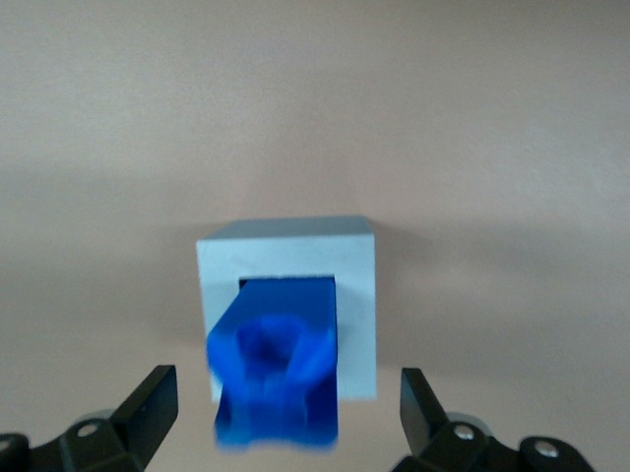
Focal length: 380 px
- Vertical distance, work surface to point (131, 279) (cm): 0
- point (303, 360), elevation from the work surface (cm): 14
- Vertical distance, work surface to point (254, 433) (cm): 15
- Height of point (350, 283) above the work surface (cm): 7
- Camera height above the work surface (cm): 27
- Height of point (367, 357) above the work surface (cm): 7
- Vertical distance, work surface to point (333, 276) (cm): 7
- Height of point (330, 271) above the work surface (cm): 7
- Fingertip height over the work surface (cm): 13
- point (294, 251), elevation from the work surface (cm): 8
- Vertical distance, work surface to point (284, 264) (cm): 8
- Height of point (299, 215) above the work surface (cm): 0
